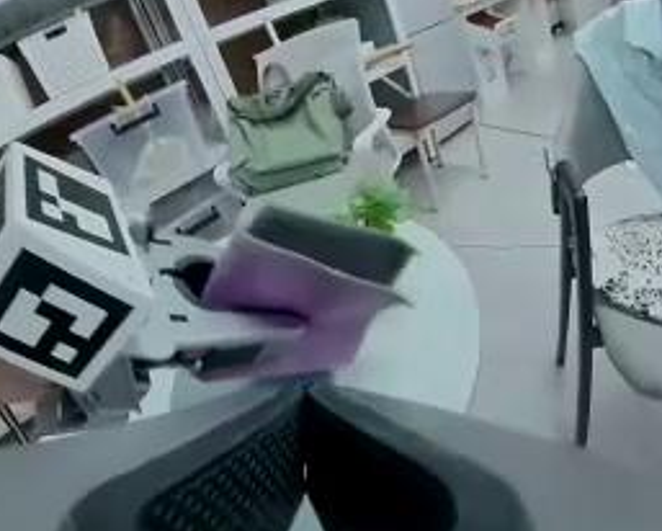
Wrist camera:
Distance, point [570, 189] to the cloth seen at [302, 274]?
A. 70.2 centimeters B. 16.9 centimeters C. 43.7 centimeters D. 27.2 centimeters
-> C
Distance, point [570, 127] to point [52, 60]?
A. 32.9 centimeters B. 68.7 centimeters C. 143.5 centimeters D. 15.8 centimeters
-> C
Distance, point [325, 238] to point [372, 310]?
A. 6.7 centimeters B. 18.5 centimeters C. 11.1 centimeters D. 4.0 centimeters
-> A
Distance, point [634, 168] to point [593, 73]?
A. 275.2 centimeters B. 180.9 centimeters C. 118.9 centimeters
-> C
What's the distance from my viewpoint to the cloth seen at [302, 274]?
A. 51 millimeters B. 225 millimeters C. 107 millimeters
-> B
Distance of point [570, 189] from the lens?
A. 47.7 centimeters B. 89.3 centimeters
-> A
